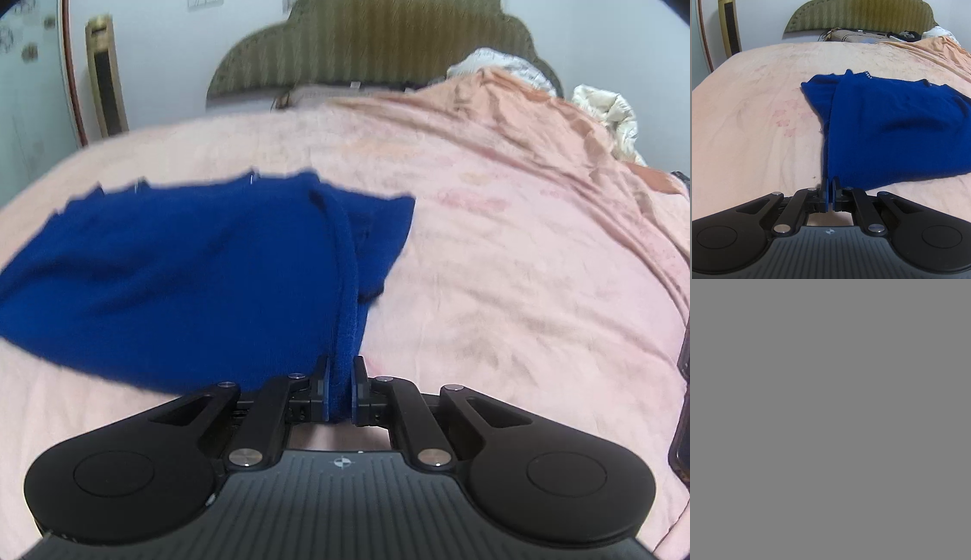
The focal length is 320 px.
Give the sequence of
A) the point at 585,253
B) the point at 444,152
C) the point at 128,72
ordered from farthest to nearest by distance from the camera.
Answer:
the point at 128,72 > the point at 444,152 > the point at 585,253

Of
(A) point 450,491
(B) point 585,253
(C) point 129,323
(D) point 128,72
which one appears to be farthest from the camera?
(D) point 128,72

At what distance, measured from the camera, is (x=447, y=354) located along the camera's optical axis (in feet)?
0.590

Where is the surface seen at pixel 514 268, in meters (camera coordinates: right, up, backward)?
(0.143, 0.016, -0.237)

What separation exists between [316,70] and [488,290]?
1460 millimetres

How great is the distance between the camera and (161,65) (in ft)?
3.456

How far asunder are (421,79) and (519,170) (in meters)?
1.323

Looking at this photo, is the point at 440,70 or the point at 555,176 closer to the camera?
the point at 555,176

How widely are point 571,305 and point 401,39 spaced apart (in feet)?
5.145

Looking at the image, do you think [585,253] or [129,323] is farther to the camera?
[585,253]

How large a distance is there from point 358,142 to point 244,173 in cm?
20.1

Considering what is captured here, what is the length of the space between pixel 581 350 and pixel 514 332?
0.055 meters

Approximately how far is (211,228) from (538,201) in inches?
13.80

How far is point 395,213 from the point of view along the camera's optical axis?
0.276m

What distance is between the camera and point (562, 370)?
16.4 centimetres

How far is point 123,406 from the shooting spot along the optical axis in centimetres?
14.7

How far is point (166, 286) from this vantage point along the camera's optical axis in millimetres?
202

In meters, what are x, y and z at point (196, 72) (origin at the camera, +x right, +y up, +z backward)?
(-0.670, 1.001, -1.135)

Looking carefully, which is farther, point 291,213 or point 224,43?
point 224,43

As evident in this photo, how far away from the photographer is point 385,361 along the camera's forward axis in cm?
17.8

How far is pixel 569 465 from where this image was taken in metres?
0.046

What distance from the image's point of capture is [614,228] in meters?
0.280

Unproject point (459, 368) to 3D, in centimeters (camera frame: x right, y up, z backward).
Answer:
(6.8, -4.6, -17.2)
